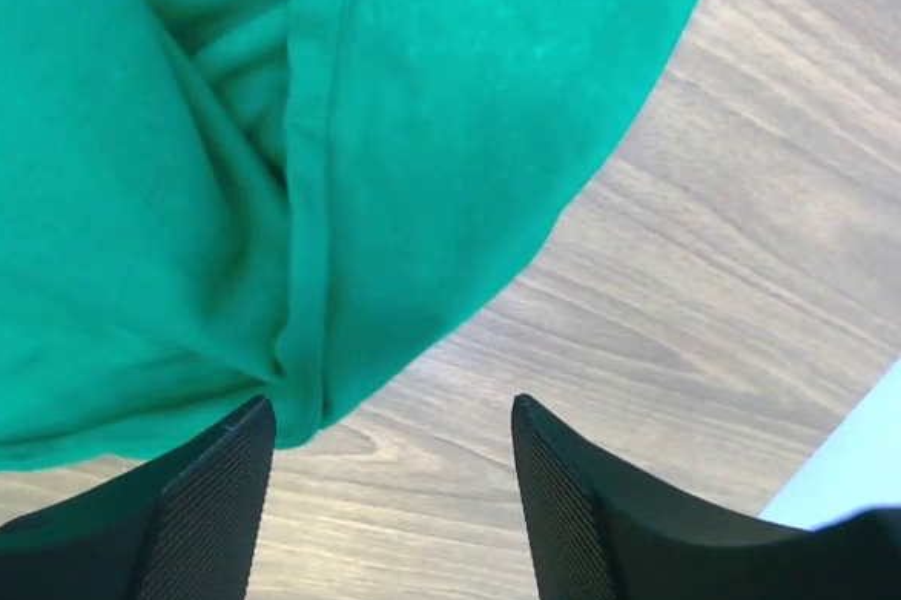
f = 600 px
Input: How far must the end effector move forward until its tips are level with the green cloth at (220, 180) (m)? Round it.
Output: The approach depth from the fingertips to the green cloth is about 0.05 m.
Input: Operator question: is the green cloth to the gripper's left in this view? (yes/no)
Output: Yes.
